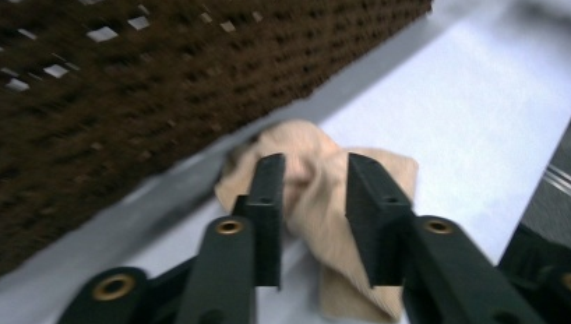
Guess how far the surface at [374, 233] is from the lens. Somewhere near 7.6 centimeters.
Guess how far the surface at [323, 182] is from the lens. Somewhere near 14.2 centimeters.
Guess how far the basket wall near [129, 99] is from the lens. Somewhere near 11.7 centimeters.
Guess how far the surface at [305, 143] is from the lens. Somewhere near 17.0 centimeters.
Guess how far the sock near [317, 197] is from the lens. Somewhere near 13.7 centimeters.
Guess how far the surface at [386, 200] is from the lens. Somewhere near 7.6 centimeters.
